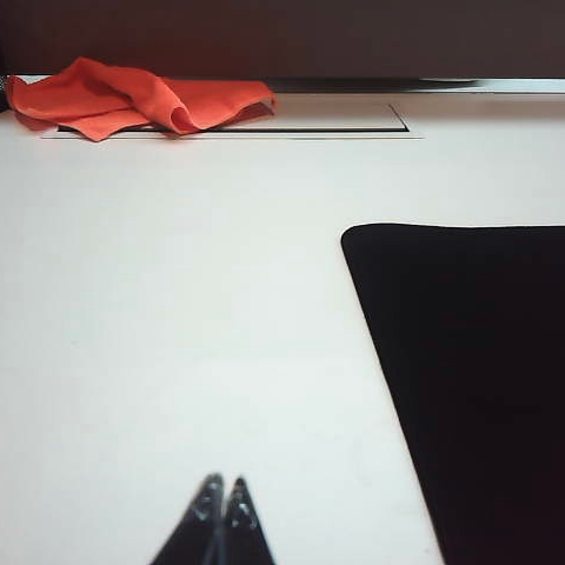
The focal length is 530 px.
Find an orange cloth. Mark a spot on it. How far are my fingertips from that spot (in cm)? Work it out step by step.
Where the fingertips would meet: at (226, 498), depth ~ 9.5 cm
Orange cloth: at (97, 99), depth ~ 60.2 cm
Ahead = object depth - fingertip depth = 60.2 - 9.5 = 50.7 cm
Right of the fingertips ~ -19.4 cm
Down from the fingertips ~ -24.5 cm
Straight-line distance = sqrt(ahead**2 + right**2 + down**2) = sqrt(50.7**2 + (-19.4)**2 + (-24.5)**2) = 59.6 cm
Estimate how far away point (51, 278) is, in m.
0.354
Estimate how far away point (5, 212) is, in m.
0.420
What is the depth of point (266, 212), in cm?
43.5
